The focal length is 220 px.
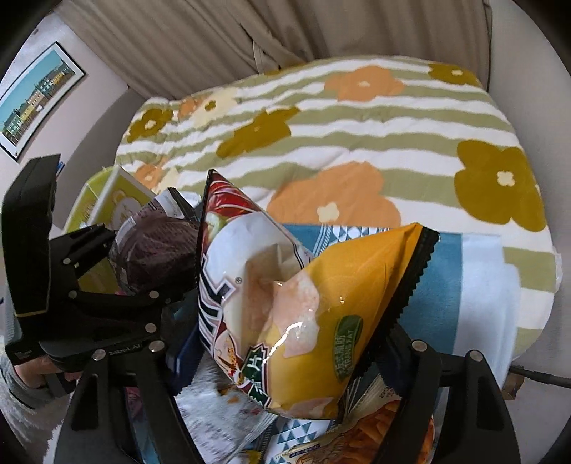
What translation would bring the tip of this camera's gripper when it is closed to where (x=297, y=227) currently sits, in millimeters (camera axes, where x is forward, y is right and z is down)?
(109, 12, -54)

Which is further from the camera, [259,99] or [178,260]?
[259,99]

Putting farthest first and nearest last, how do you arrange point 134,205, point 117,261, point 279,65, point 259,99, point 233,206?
point 279,65, point 259,99, point 134,205, point 117,261, point 233,206

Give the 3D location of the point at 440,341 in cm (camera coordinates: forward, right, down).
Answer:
(12.9, 12.3, 7.8)

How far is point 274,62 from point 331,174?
0.919m

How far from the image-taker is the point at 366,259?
0.073 metres

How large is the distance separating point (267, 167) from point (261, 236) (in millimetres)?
492

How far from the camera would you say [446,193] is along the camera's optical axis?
34.0 centimetres

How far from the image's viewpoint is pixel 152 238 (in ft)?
0.427

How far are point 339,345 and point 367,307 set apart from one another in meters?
0.017

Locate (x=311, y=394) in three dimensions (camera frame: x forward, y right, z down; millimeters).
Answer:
(74, 10, 62)

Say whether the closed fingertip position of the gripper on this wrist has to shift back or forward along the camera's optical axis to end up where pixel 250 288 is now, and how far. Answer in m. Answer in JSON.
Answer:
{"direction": "back", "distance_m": 0.047}

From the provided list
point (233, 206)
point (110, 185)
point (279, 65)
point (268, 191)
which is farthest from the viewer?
point (279, 65)

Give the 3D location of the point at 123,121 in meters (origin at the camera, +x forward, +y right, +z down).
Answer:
(0.998, -1.099, -0.828)

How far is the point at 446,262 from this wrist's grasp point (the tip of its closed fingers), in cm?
14.1

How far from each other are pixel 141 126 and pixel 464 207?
4.800 feet

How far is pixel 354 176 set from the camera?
0.441 meters

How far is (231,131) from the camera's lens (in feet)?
2.325

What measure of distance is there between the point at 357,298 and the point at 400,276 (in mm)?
18

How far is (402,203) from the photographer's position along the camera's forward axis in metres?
0.375

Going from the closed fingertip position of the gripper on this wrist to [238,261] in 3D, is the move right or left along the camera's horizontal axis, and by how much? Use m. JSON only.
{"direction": "left", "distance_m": 0.019}

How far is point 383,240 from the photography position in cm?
7.4

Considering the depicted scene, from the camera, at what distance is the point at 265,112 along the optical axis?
67.6 cm

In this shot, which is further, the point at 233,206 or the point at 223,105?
the point at 223,105

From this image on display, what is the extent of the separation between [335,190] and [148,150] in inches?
38.41

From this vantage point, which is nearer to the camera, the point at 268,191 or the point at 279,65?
the point at 268,191

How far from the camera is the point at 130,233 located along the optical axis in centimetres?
12.6
